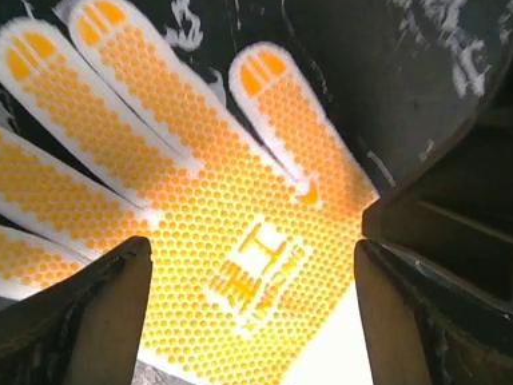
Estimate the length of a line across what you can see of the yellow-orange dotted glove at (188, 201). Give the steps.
Physical size ≈ 12.7 cm
Edges: (141, 339), (240, 53)
Size in pixels = √((240 - 141)² + (339 - 53)²) = 303 px
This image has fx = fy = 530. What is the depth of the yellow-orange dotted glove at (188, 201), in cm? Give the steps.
Distance = focal length · physical size / size in pixels = 530 · 12.7 / 303 = 22.2 cm
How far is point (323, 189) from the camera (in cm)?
24.2
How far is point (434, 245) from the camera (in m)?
0.20
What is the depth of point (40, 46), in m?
0.20
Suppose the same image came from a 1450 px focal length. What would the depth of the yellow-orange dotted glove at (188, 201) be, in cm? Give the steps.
Distance = focal length · physical size / size in pixels = 1450 · 12.7 / 303 = 60.8 cm
